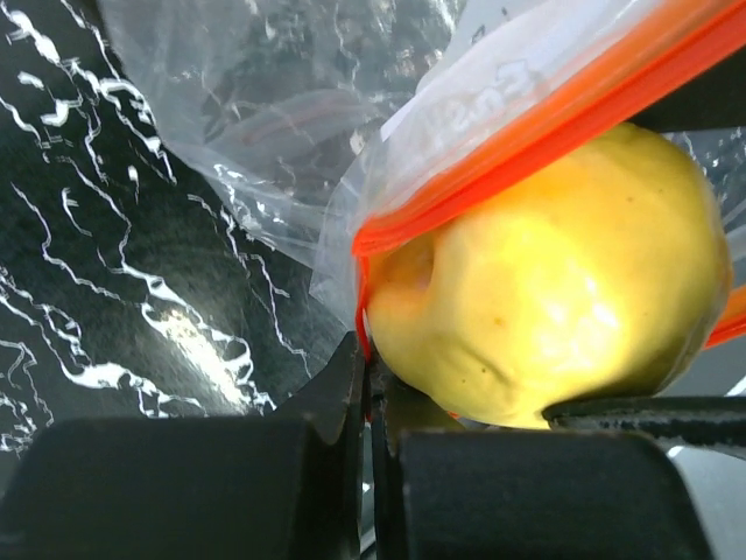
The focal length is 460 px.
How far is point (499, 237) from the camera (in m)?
0.074
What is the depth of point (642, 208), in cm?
7.4
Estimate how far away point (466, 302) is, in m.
0.077
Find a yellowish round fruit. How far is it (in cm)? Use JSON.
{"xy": [581, 285], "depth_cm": 7.2}
